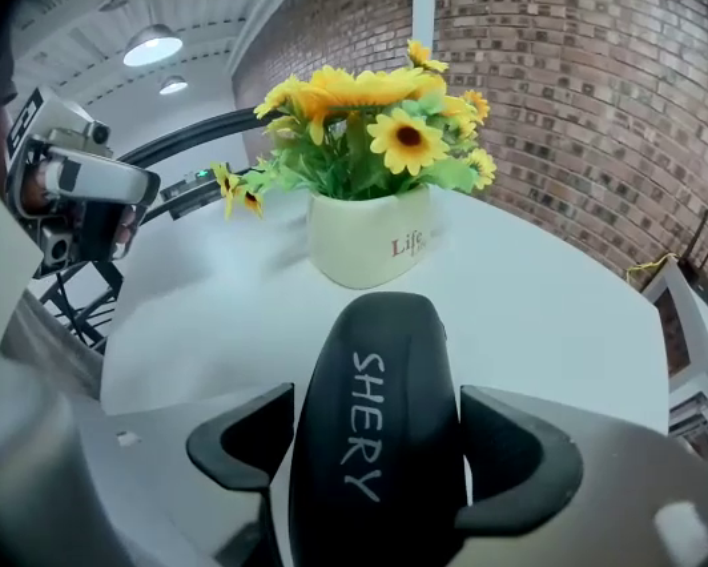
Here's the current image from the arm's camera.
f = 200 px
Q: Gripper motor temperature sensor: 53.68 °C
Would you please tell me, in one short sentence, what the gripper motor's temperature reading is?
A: The gripper motor's temperature reads 53.68 °C.
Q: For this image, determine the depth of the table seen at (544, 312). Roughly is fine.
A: 6 inches.
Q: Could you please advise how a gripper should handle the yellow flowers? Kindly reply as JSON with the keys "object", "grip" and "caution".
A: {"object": "yellow flowers", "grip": "light grip on the stems", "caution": "avoid squeezing or pulling the petals"}
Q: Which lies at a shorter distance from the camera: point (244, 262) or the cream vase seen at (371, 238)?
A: The cream vase seen at (371, 238).
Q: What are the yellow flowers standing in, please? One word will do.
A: Pot
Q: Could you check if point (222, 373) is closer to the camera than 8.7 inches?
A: Yes.
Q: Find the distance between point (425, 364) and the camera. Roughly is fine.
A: 4 inches.
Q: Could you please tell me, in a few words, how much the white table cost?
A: Can't tell from the photo.
